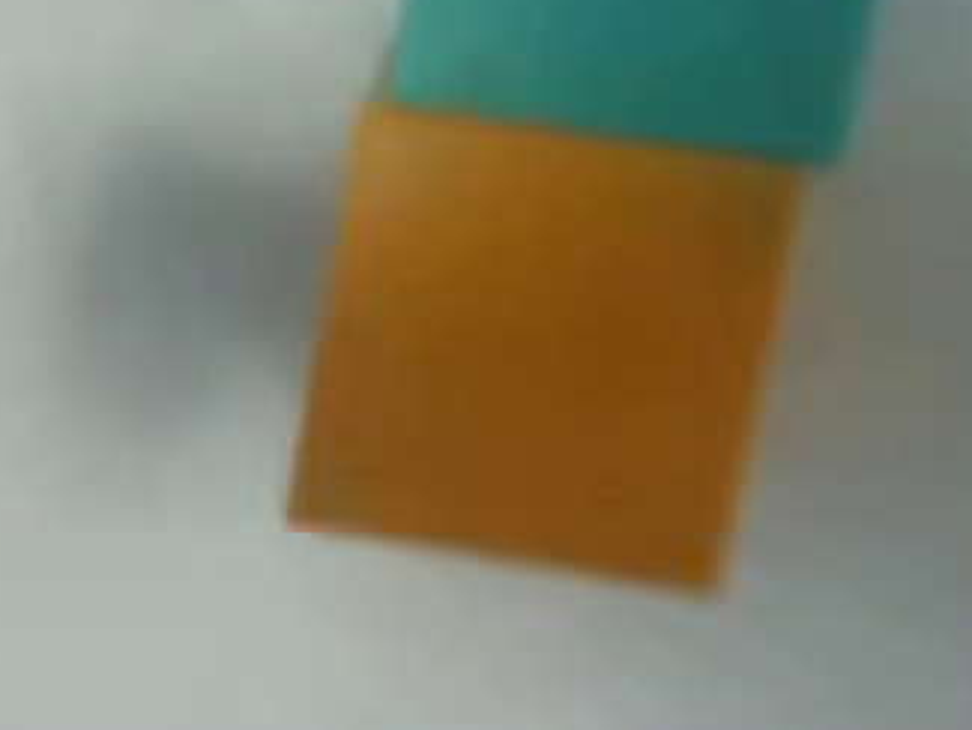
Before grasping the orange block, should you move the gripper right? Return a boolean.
True
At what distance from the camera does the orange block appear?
~0.153 meters.
